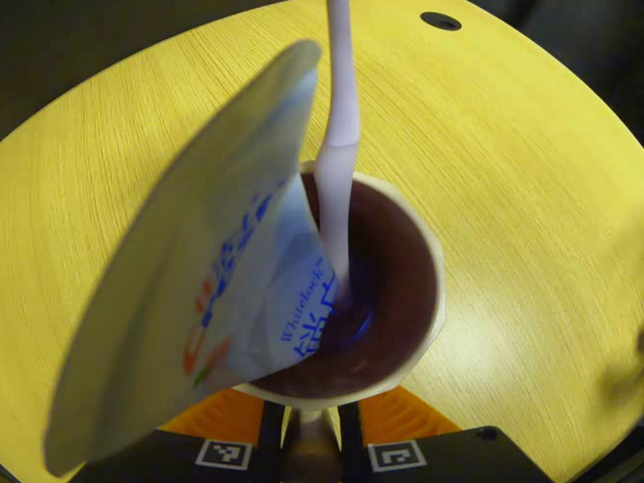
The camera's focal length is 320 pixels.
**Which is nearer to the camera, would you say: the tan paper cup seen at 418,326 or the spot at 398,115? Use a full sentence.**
In the comparison between the tan paper cup seen at 418,326 and the spot at 398,115, the closer to the camera is the tan paper cup seen at 418,326.

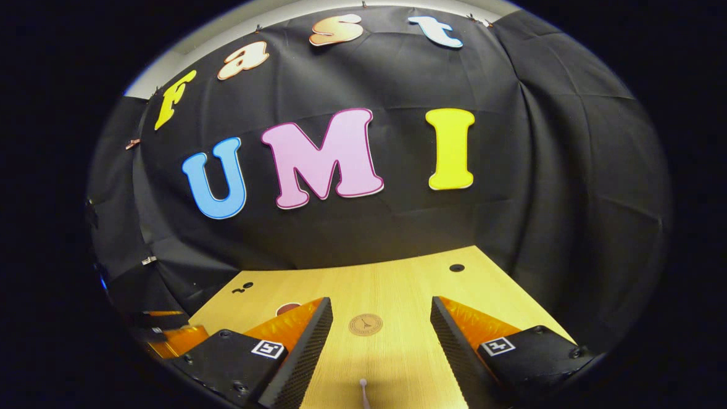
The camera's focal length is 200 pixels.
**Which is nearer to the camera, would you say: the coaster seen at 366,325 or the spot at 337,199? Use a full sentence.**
In the comparison between the coaster seen at 366,325 and the spot at 337,199, the closer to the camera is the coaster seen at 366,325.

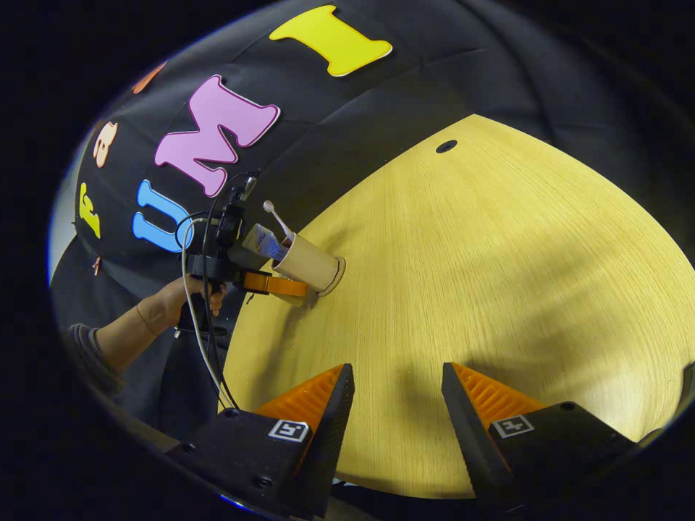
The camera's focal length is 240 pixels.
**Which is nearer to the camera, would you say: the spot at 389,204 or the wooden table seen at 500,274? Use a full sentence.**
In the comparison between the spot at 389,204 and the wooden table seen at 500,274, the closer to the camera is the wooden table seen at 500,274.

